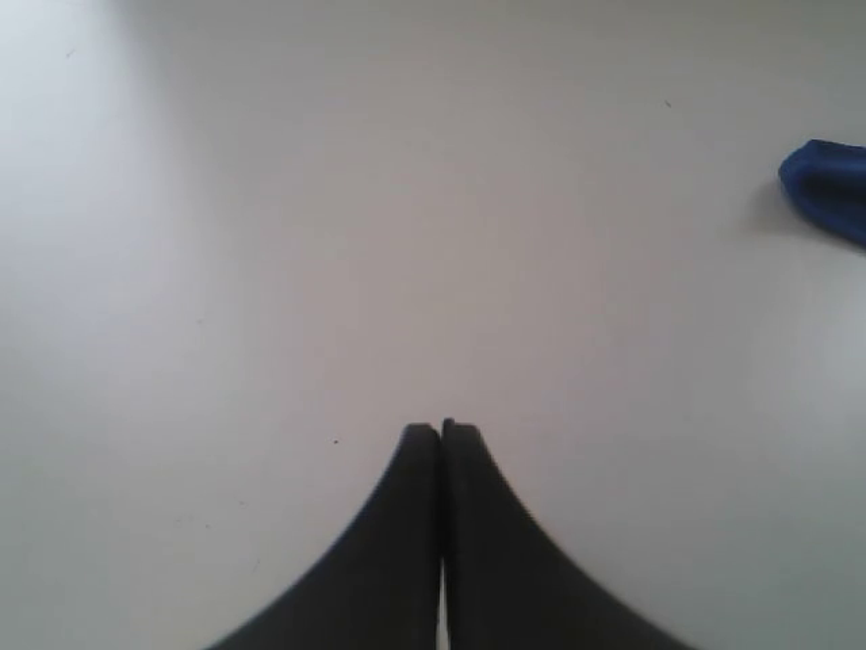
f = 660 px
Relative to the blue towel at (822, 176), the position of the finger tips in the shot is lower.
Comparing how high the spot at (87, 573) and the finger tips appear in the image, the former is lower.
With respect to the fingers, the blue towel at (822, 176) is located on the right.
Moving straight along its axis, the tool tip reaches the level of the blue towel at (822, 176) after 8.5 in.
